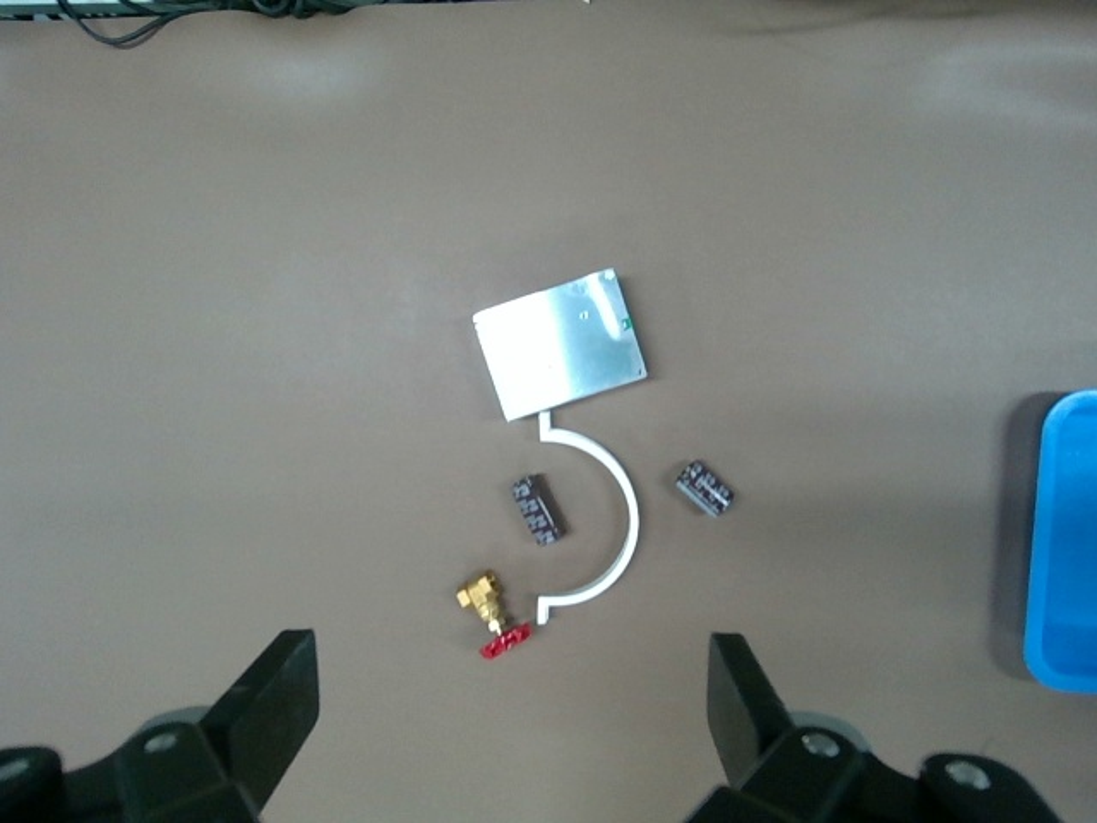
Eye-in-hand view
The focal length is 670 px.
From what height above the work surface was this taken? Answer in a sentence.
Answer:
It's 62.1 cm up.
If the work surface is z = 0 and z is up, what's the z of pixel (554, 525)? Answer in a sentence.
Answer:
Its height is 2.6 cm.
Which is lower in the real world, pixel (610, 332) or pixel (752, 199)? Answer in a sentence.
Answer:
It's pixel (752, 199).
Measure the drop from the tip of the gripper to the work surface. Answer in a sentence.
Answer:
The tips are 46.4 cm up.
